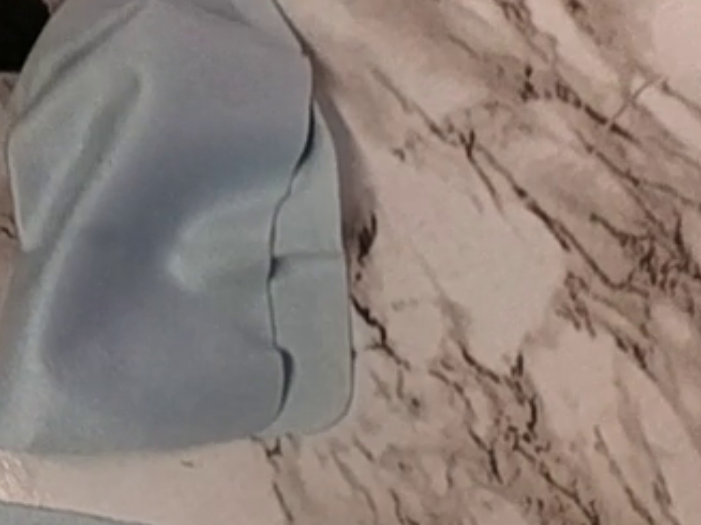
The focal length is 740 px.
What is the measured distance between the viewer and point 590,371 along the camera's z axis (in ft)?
0.45

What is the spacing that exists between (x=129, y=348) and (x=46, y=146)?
1.67 inches

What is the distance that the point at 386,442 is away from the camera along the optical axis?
0.436 ft

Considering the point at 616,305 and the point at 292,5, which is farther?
the point at 292,5

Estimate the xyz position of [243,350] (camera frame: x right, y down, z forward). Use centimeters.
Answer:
(-2.0, 1.6, 13.6)

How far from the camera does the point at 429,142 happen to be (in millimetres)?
153

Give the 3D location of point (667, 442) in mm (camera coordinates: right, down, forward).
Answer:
(62, 33, 131)

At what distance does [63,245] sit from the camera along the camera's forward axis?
12.6cm

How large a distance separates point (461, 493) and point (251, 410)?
0.137ft

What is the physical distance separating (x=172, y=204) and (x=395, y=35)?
0.215 feet

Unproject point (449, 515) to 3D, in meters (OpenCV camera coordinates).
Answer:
(0.018, 0.045, 0.128)

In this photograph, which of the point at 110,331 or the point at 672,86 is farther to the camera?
the point at 672,86

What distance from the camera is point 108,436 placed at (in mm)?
128

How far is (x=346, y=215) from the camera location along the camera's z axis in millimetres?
148

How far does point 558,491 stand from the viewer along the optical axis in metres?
0.13

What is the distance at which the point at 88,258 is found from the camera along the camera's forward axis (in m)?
0.13

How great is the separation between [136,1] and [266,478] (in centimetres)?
9.5

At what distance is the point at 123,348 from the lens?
0.13 meters

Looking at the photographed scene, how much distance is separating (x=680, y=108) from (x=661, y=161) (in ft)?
0.05

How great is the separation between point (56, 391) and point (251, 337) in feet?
0.12

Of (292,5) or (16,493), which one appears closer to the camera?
(16,493)
